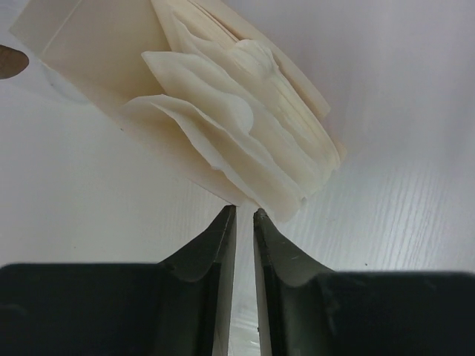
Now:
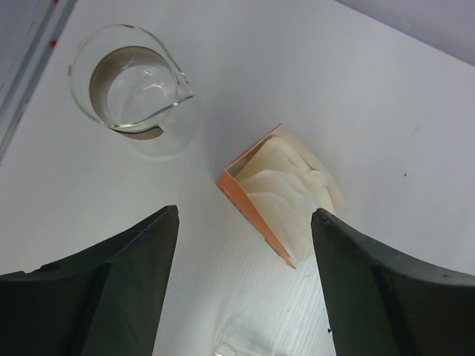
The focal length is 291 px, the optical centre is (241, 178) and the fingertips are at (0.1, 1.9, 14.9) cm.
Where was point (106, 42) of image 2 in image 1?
out of view
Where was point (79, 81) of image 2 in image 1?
out of view
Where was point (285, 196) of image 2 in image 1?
[202, 106]
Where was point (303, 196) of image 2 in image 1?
[236, 98]
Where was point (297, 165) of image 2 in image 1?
[207, 36]
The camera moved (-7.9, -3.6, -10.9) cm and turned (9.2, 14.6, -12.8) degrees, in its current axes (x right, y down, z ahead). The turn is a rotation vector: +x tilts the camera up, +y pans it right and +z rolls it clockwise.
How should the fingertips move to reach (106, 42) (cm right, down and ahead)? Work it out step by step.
Same point in image 1: out of view, so can't triangulate
Depth ≈ 21.7 cm
Right of the camera ≈ -10.2 cm
Down from the camera ≈ -10.3 cm
From the fingertips = (right, down, depth) − fingertips = (-10.2, -10.3, 21.7) − (0.1, 1.9, 14.9) = (-10.3, -12.2, 6.8) cm
Between the fingers? no
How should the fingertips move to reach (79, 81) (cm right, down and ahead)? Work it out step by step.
Same point in image 1: out of view, so can't triangulate
Depth ≈ 21.2 cm
Right of the camera ≈ -12.0 cm
Down from the camera ≈ -7.1 cm
From the fingertips = (right, down, depth) − fingertips = (-12.0, -7.1, 21.2) − (0.1, 1.9, 14.9) = (-12.1, -9.0, 6.3) cm
Between the fingers? no
